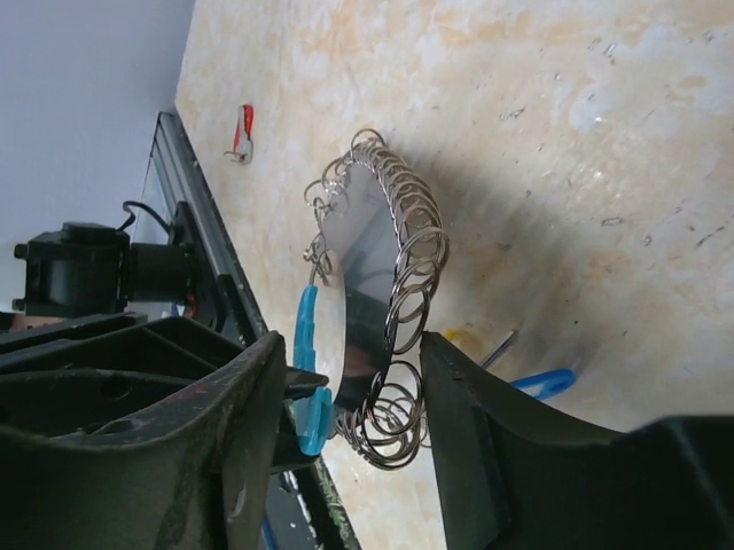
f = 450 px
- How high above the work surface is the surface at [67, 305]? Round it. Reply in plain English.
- It's 13 centimeters up.
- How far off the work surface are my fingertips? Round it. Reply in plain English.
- The tips are 7 centimeters up.
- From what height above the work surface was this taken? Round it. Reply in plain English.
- The camera is at 16 centimeters.
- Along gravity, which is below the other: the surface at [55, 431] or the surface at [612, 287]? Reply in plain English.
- The surface at [612, 287] is lower.
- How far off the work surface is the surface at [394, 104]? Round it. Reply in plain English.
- Its height is 0 centimeters.
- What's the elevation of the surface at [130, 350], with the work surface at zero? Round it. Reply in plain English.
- Its height is 12 centimeters.
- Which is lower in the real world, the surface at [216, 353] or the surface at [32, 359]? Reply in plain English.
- It's the surface at [216, 353].
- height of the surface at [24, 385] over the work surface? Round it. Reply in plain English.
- It's 16 centimeters up.
